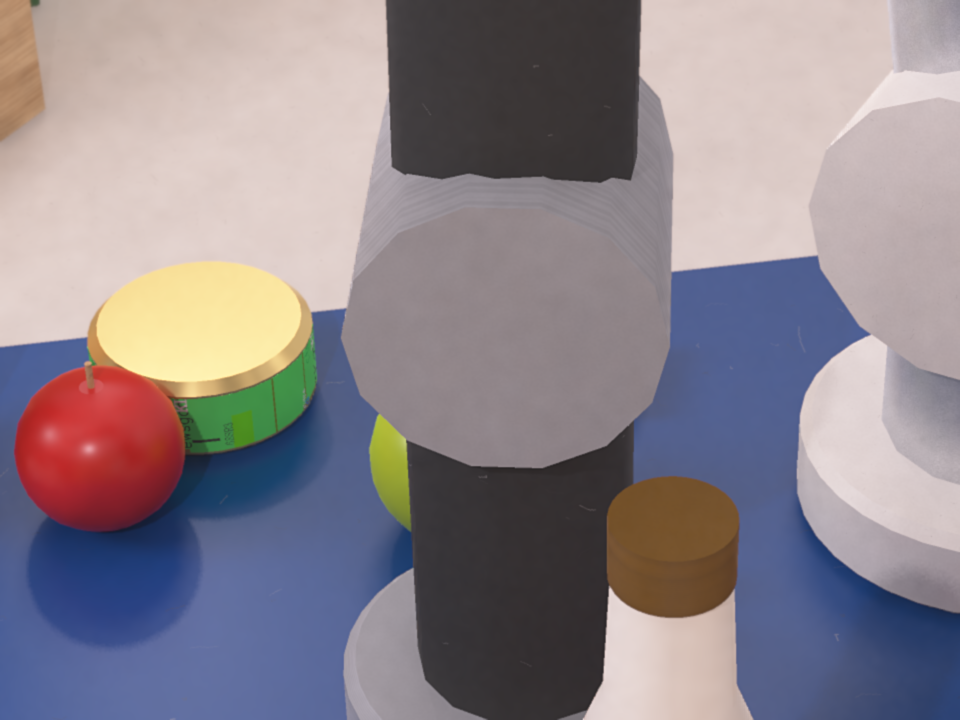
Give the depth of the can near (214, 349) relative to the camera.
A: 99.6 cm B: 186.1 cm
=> A
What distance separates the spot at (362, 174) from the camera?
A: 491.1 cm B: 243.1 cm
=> B
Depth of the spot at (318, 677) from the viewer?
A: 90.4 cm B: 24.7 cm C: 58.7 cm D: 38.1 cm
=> A
